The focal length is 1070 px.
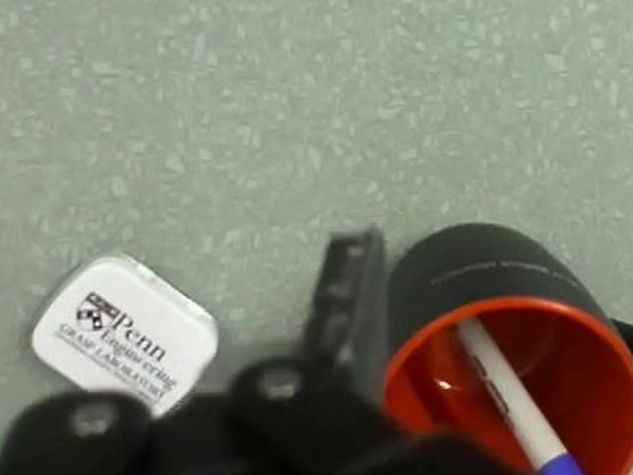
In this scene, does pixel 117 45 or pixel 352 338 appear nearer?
pixel 352 338

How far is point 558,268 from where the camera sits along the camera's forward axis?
362mm

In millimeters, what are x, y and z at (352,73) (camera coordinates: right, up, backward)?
(13, 59, -381)

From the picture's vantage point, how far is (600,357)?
14.32 inches

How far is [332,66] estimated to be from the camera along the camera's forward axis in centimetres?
38.1

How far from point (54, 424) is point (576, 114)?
0.305 meters

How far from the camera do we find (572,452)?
37.5 cm

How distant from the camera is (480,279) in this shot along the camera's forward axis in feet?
1.109

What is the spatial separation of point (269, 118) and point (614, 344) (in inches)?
5.79

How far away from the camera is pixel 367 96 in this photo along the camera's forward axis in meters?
0.385

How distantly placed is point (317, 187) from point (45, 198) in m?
0.098

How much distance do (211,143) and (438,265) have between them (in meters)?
0.095

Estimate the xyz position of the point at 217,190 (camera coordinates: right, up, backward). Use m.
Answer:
(-0.036, 0.018, -0.400)

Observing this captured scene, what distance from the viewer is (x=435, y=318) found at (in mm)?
326

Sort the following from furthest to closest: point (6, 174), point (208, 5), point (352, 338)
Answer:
point (6, 174), point (208, 5), point (352, 338)

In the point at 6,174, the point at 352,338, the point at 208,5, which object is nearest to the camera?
the point at 352,338

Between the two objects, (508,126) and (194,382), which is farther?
(194,382)

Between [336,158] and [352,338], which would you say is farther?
[336,158]

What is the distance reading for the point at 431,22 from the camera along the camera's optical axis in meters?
0.373

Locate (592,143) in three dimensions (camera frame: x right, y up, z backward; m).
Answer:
(0.103, 0.035, -0.389)

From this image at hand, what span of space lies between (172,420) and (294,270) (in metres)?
0.289

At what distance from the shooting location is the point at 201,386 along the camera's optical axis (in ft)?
1.416
